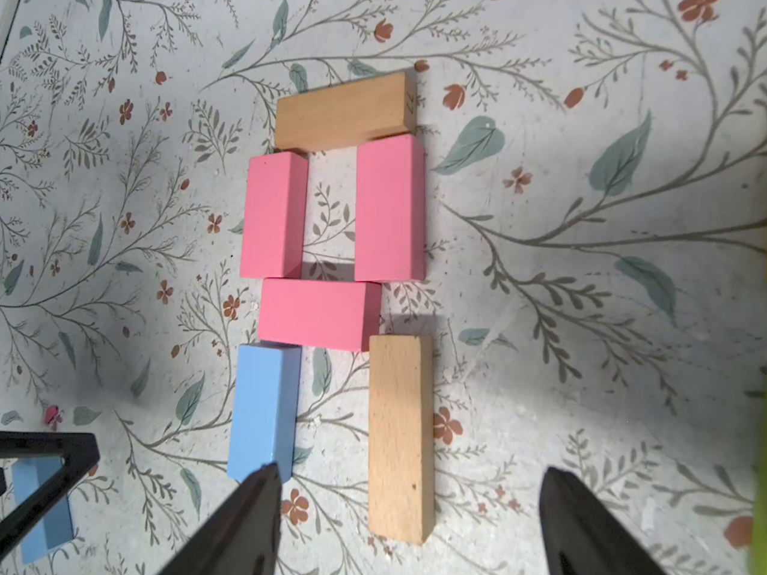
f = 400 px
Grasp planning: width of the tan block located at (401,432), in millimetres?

28 millimetres

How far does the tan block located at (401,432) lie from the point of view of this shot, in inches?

6.5 inches

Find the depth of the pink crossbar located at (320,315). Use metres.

0.188 metres

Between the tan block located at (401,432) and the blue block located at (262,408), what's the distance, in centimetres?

7.4 centimetres

